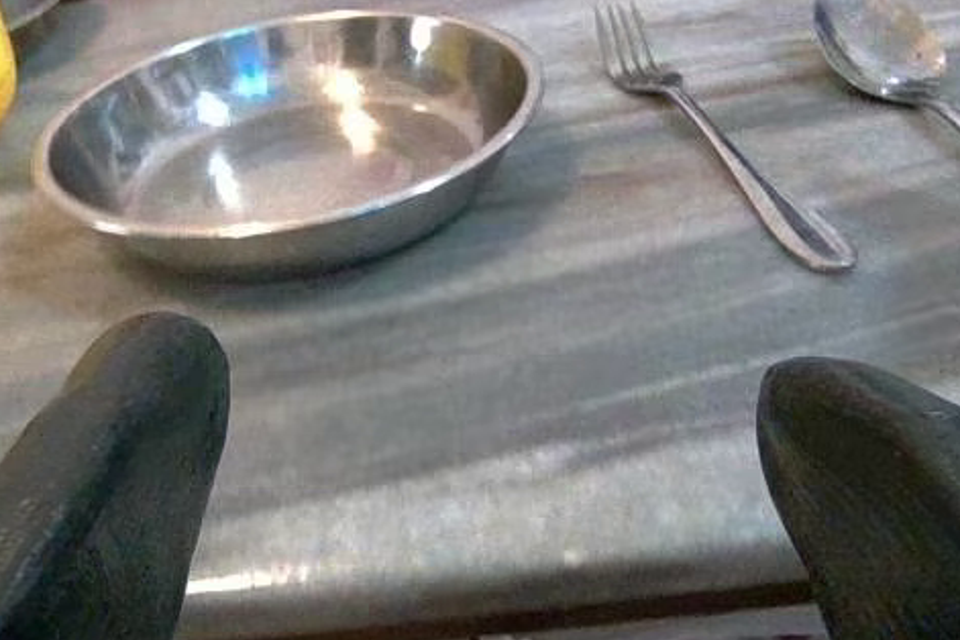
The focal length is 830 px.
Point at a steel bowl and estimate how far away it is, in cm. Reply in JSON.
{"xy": [304, 143], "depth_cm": 30.5}
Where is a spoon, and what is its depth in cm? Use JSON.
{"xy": [879, 45], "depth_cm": 29.5}
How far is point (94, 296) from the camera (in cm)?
25.3
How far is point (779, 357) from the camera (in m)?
0.204
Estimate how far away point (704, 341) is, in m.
0.211
